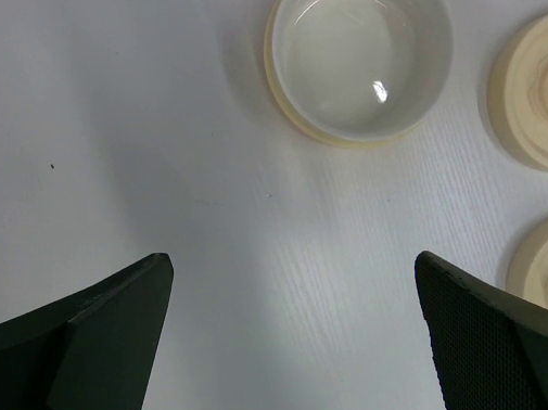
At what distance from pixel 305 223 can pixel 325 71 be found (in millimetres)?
107

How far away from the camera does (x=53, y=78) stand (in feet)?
0.944

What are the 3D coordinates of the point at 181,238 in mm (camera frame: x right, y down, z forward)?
(-65, 24, 303)

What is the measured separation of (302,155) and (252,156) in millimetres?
35

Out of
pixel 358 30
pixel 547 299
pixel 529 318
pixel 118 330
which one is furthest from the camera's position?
pixel 547 299

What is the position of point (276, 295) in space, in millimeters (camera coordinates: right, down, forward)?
(2, 67, 311)

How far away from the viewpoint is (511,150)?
0.989 ft

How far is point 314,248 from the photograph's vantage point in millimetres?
309

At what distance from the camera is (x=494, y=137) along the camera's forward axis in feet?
1.002

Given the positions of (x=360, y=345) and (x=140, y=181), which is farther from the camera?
(x=360, y=345)

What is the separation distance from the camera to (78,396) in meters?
0.089

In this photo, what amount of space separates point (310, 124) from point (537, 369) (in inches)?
7.55

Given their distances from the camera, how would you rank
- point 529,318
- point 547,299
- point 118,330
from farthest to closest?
point 547,299 → point 118,330 → point 529,318

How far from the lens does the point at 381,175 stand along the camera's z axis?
305 mm

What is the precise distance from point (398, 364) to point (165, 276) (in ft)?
0.799

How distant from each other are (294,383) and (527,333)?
0.270m

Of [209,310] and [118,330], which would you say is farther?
[209,310]

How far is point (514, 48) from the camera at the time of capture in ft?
0.937

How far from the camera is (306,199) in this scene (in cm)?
30.4

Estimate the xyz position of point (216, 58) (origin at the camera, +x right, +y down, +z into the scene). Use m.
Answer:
(-0.039, -0.100, 0.291)

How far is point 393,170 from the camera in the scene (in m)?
0.305

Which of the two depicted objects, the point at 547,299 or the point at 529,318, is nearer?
the point at 529,318
